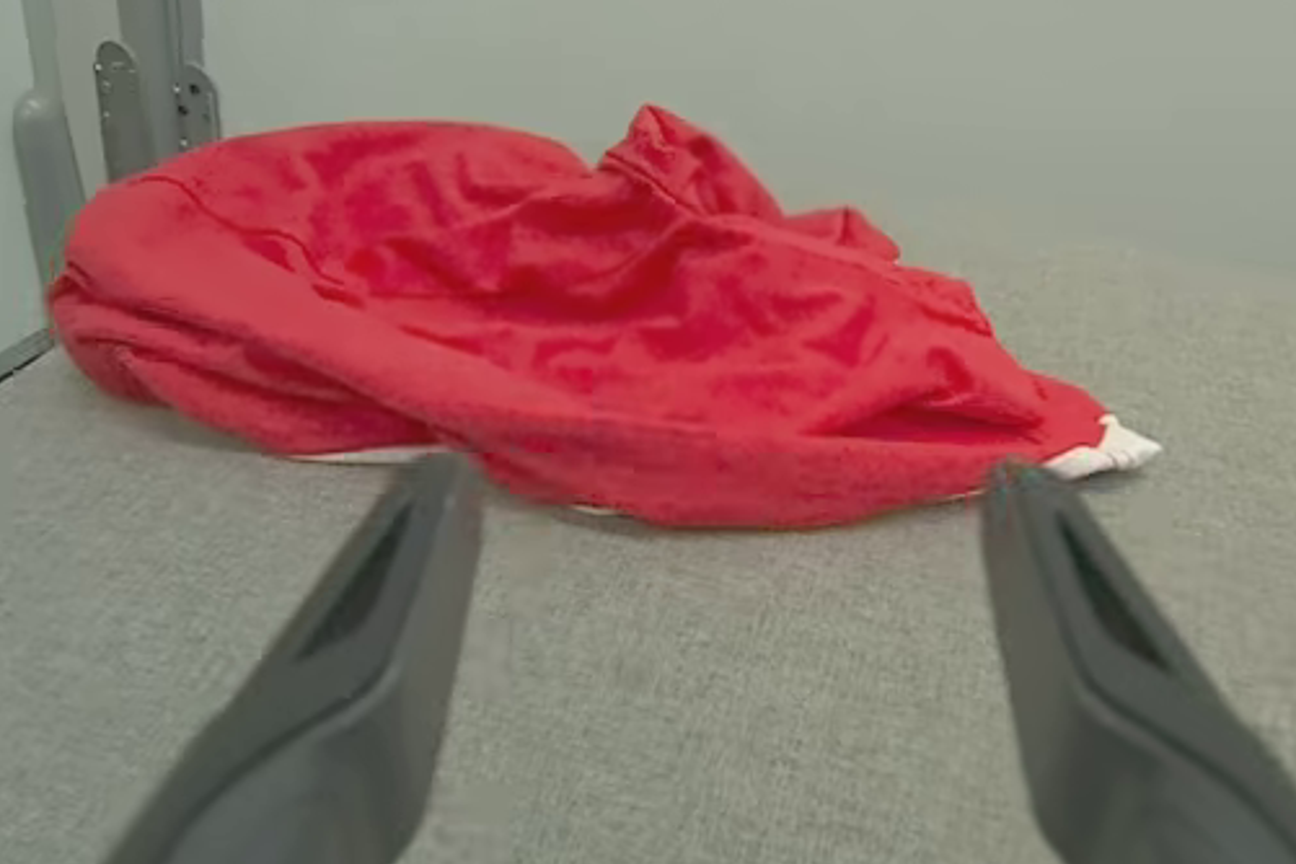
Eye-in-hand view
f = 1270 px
**Question:** How far away from the viewer does the red garment sit in m?
**Answer:** 0.346 m

**Question:** longest dimension the red garment
Measure in m.
**Answer:** 0.288 m

